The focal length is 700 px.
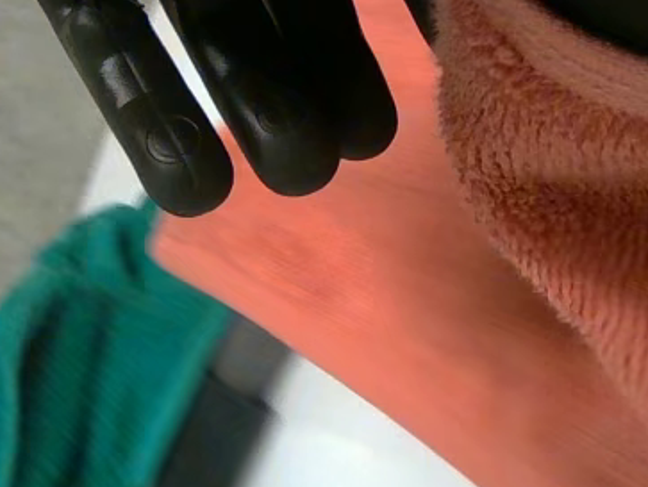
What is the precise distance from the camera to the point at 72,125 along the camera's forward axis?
0.683m

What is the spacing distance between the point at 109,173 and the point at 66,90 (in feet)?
0.346

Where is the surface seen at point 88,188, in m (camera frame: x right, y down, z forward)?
(-0.228, -0.055, 0.697)

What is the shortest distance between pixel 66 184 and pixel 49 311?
461 millimetres

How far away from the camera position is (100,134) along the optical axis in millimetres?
697

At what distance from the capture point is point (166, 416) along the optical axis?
268 millimetres

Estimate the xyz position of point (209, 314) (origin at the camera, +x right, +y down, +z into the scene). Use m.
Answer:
(-0.045, 0.028, 0.284)

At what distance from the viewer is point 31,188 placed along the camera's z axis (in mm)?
678

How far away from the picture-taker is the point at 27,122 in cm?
66.4

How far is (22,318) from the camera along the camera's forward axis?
0.260 meters

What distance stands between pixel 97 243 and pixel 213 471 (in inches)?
5.19

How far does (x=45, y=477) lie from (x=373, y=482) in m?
0.120

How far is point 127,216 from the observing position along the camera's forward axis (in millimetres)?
380

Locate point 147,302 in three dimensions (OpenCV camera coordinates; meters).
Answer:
(-0.072, 0.024, 0.294)

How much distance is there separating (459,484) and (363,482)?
0.040 m

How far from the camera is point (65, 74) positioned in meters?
0.670

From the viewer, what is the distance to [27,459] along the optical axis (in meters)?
0.259

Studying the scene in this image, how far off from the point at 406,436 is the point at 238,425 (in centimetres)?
8.0
